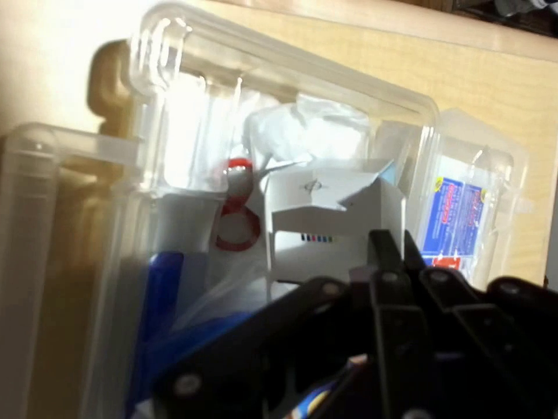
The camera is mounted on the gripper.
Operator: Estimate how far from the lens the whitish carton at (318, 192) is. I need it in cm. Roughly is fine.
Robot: 18 cm.
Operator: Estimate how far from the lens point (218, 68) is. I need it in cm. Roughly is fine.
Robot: 23 cm.
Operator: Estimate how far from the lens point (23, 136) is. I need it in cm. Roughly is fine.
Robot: 20 cm.
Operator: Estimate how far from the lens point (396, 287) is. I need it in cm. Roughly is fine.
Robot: 12 cm.
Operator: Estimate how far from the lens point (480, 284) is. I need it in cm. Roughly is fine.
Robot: 39 cm.
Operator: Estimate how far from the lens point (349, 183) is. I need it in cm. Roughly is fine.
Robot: 18 cm.
